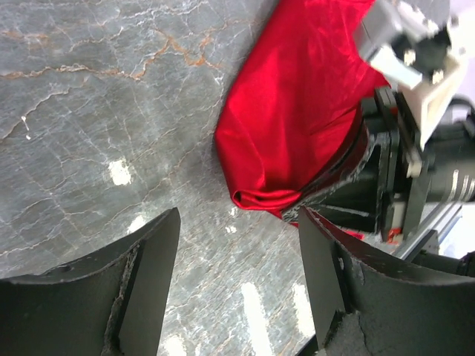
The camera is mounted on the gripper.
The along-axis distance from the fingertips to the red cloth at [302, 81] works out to 16.1 centimeters.
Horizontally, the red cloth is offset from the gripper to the right.
